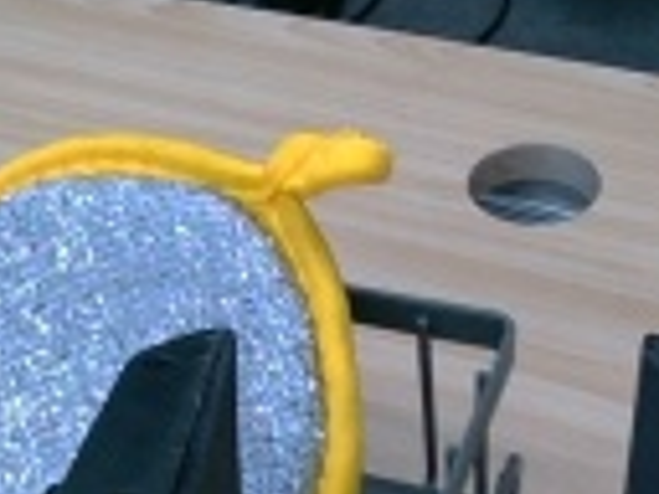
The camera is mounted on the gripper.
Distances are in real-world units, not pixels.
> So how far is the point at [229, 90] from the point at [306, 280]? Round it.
29 centimetres
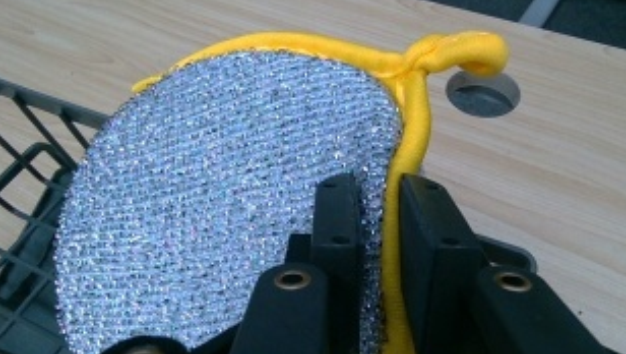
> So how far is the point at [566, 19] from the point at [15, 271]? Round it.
153 centimetres
